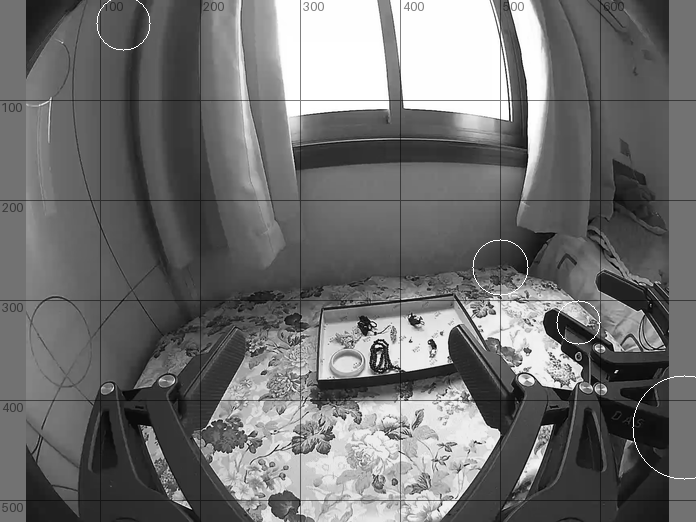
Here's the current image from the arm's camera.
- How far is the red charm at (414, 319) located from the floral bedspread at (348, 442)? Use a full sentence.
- A string stretched from the red charm at (414, 319) to the floral bedspread at (348, 442) would measure 0.319 m.
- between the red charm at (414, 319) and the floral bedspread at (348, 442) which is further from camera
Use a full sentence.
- Between the red charm at (414, 319) and the floral bedspread at (348, 442), the more distant from the lens is the red charm.
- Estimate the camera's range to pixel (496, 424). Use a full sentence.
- From the viewpoint of this photo, pixel (496, 424) is 0.061 m away.
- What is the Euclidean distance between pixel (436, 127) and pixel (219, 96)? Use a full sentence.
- The real-world distance between pixel (436, 127) and pixel (219, 96) is approximately 0.683 m.
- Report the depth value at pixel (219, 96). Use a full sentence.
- Pixel (219, 96) appears at a camera distance of 0.373 m.
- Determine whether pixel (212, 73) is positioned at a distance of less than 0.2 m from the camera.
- Nope.
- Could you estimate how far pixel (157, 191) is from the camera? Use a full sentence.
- The camera sees pixel (157, 191) at a depth of 0.496 m.
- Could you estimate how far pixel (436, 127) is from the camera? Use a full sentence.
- The distance between the lens and pixel (436, 127) is 0.733 m.
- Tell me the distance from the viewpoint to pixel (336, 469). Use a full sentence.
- The distance from the camera to pixel (336, 469) is 0.268 m.
